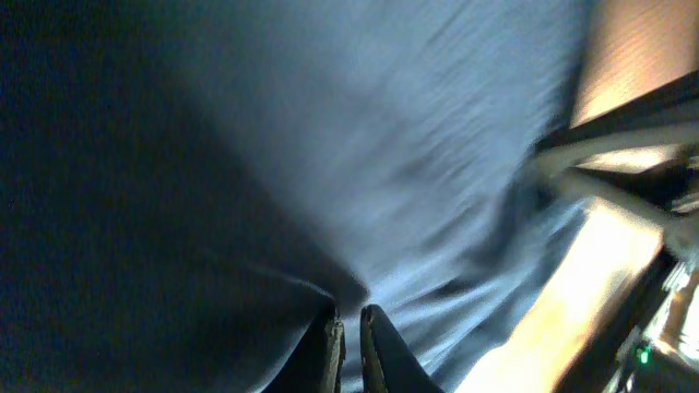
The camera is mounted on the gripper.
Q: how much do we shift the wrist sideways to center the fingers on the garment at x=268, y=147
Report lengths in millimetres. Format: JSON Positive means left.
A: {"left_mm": 22}
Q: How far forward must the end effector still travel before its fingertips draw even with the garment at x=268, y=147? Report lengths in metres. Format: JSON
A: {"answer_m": 0.023}
